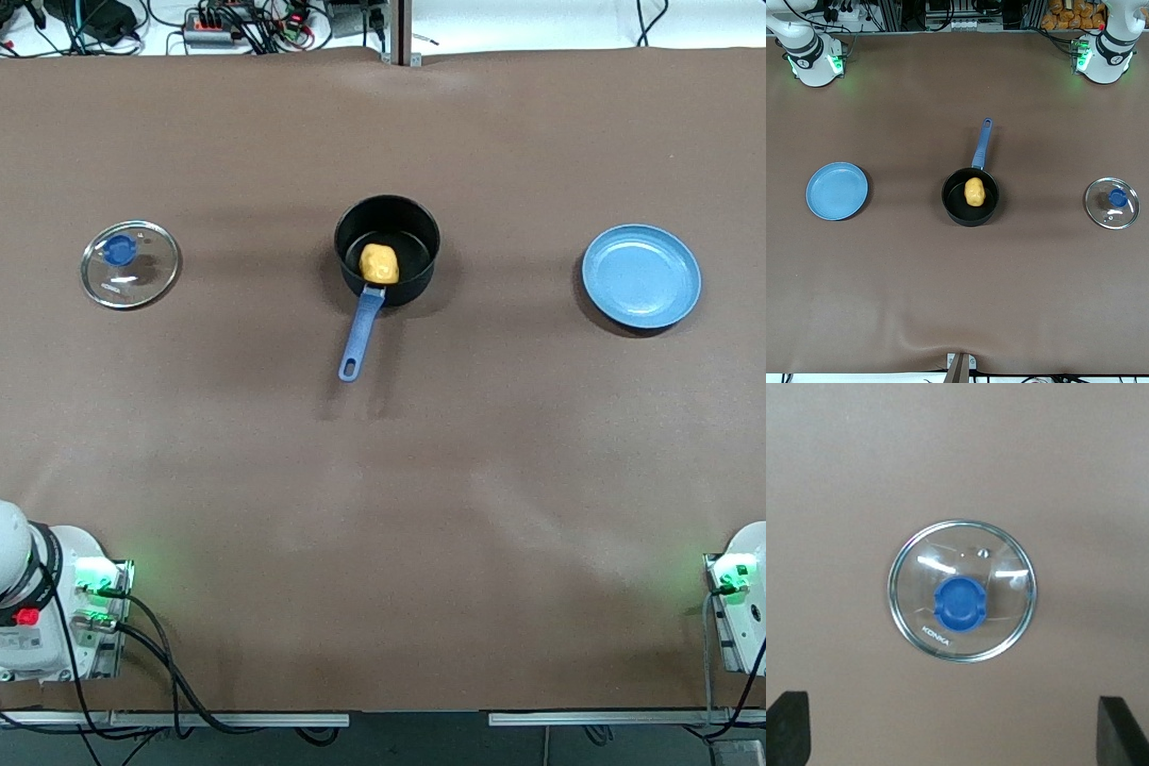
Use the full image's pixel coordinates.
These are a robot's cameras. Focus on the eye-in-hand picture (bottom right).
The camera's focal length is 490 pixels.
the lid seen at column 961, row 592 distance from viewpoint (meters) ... 0.52
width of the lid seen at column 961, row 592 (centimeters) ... 17
